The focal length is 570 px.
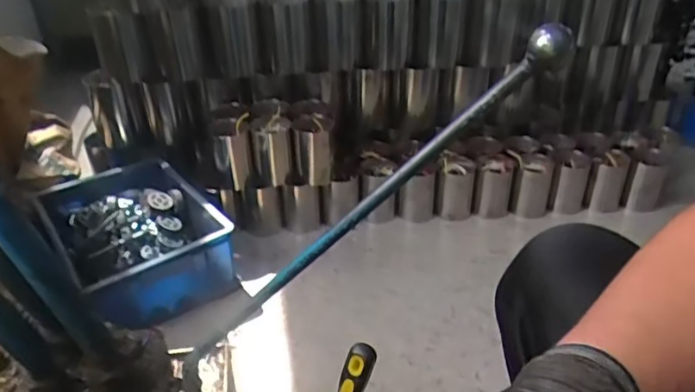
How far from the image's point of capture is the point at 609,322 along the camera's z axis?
0.337 m

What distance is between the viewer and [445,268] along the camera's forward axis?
3.836 feet

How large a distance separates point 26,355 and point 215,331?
672mm

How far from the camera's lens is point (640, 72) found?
4.880 feet

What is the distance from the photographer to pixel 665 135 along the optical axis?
1382mm

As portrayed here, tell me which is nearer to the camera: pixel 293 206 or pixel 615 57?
pixel 293 206

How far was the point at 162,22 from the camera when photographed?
3.950 feet

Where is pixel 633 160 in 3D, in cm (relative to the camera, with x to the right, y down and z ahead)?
(64.8, -8.1, 129.2)

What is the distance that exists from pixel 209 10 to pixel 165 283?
60.3 cm

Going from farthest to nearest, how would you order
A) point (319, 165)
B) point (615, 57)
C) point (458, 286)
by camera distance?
point (615, 57) → point (319, 165) → point (458, 286)

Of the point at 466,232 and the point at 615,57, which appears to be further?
the point at 615,57

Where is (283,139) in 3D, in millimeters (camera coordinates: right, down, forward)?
(-134, -118, 1187)

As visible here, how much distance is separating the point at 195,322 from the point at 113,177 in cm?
37.9

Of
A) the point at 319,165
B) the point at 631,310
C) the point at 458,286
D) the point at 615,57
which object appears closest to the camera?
the point at 631,310

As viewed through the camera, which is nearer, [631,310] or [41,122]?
[631,310]

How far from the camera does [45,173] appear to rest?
1227 millimetres

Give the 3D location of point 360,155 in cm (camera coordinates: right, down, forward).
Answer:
(3.2, -9.7, 138.5)

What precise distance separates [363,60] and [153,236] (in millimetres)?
588

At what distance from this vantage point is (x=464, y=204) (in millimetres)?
1372

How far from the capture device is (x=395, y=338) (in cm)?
102.2

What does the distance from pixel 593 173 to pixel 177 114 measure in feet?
3.158

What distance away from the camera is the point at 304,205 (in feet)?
4.177

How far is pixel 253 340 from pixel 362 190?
41.9cm
